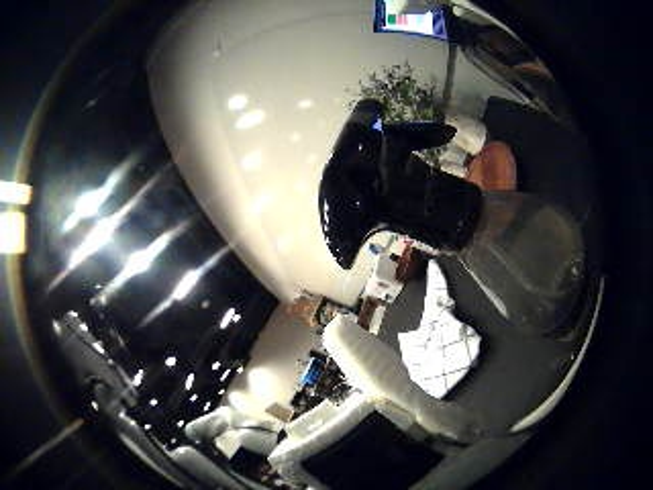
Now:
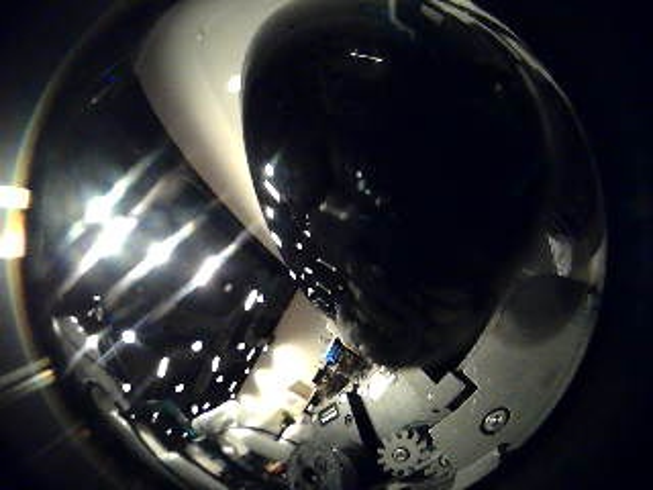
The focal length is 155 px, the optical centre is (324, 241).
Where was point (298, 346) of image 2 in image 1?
[274, 368]
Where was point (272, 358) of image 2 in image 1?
[247, 380]
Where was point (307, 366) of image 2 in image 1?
[283, 389]
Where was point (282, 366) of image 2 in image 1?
[258, 389]
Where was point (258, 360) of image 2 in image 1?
[232, 381]
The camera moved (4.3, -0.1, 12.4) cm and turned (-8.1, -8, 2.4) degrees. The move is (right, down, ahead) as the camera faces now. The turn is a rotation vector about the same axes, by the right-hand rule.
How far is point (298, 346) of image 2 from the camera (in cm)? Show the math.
In image 1: (274, 368)
Lens distortion: too large to triangulate
Depth ≈ 478.1 cm
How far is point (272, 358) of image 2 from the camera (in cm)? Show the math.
In image 1: (247, 380)
Lens distortion: too large to triangulate
Depth ≈ 466.0 cm
